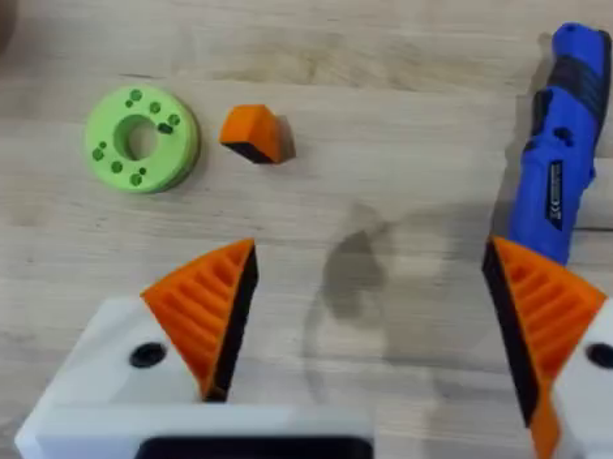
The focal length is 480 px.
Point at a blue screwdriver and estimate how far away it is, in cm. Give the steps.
Pixel: (566, 145)
Opposite edges: (531, 134), (595, 150)
Size in pixels = sqrt((595 - 531)^2 + (150 - 134)^2) = 66 px
Physical size ≈ 4.7 cm
Depth = focal length * physical size / size in pixels = 480 * 4.7 / 66 = 34.2 cm
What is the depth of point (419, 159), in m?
0.395
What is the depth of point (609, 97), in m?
0.388
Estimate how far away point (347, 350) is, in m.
0.393
